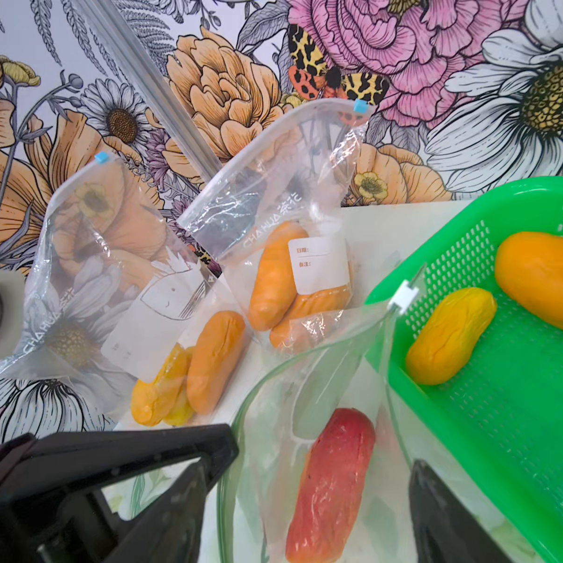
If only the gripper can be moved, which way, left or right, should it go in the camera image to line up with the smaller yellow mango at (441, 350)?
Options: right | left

right

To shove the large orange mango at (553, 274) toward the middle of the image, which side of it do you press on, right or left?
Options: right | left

right

